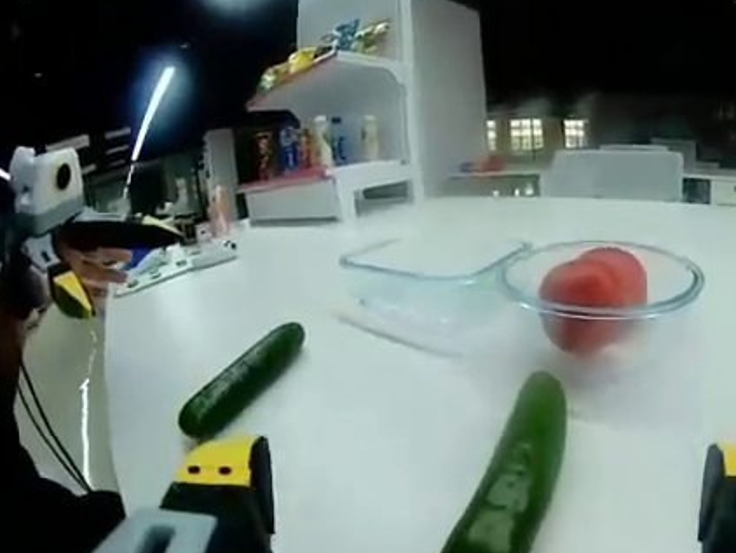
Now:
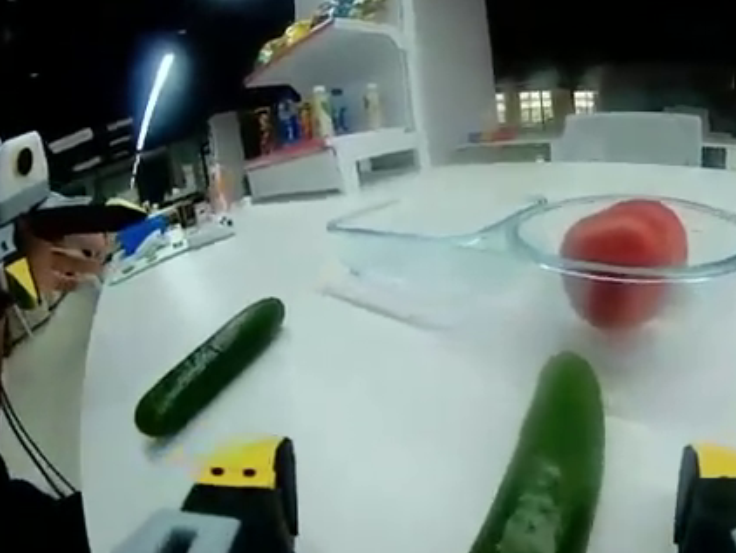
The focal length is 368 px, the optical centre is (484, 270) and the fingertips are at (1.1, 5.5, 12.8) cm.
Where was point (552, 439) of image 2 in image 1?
[527, 433]
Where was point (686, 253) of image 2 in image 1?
[645, 293]
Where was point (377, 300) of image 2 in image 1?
[385, 328]
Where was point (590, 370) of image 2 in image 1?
[559, 386]
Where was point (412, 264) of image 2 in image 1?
[412, 296]
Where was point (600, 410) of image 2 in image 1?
[564, 418]
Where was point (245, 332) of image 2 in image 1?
[271, 351]
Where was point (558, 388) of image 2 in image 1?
[533, 397]
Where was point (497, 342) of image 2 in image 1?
[487, 365]
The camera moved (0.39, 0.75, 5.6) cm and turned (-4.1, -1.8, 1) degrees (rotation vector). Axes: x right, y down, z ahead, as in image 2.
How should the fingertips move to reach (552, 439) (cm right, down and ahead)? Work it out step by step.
In image 1: (527, 433)
Lens distortion: large, but it has little effect on this depth
Corrected for the turn = (527, 433) rotated by (4.1, 1.8, -1) degrees = (540, 402)
Parallax in y = 402 − 439 = -37 px
Pixels from centre = 402 − 270 = 132 px
Depth = (focal length × move down − pixels from centre × move ahead) ÷ parallax = (368 × 0.75 − 132 × 5.6) ÷ (-37) = (276 − 739.2) ÷ (-37) = -463.2 ÷ (-37) = 12.5 cm
Right of the camera ≈ 2.5 cm
Down from the camera ≈ 6.3 cm
From the fingertips = (right, down, depth) − fingertips = (2.5, 6.3, 12.5) − (1.1, 5.5, 12.8) = (1.4, 0.8, -0.3) cm
Between the fingers? yes
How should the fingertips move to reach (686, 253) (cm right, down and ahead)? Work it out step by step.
In image 1: (645, 293)
Lens distortion: too large to triangulate
Depth ≈ 23.4 cm
Right of the camera ≈ 14.4 cm
Down from the camera ≈ -1.2 cm
From the fingertips = (right, down, depth) − fingertips = (14.4, -1.2, 23.4) − (1.1, 5.5, 12.8) = (13.3, -6.7, 10.6) cm
Between the fingers? no
